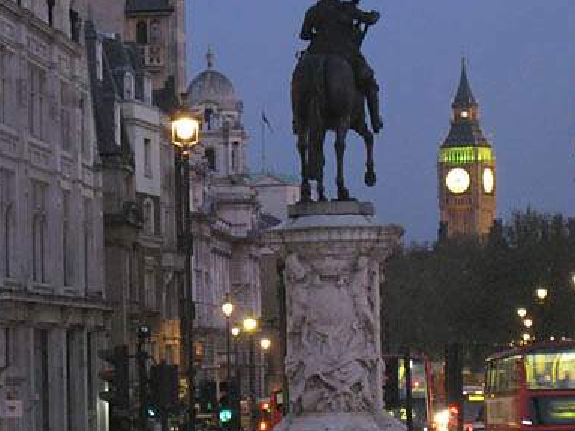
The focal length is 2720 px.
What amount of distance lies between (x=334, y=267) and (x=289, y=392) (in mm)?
1569

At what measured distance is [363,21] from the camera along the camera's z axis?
32.1 m

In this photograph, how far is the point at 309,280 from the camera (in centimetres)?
3082

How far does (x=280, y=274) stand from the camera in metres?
30.8

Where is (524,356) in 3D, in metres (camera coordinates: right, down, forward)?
(5.14, 3.06, 59.05)

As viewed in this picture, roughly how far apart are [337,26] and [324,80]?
701 millimetres

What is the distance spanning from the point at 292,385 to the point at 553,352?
2834 cm

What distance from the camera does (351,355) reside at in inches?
1211

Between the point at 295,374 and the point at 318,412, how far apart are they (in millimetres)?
498

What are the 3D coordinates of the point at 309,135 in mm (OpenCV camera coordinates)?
(254, -936, 31838)

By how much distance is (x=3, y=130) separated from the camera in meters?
78.6

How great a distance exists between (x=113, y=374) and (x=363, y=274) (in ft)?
37.1

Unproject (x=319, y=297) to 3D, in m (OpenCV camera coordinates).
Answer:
(0.36, 0.92, 30.82)

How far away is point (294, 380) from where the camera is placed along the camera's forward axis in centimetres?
3088

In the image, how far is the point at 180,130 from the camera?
2003 inches

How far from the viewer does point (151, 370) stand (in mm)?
43717

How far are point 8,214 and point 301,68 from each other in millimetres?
48359

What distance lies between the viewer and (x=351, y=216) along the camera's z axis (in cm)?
3084
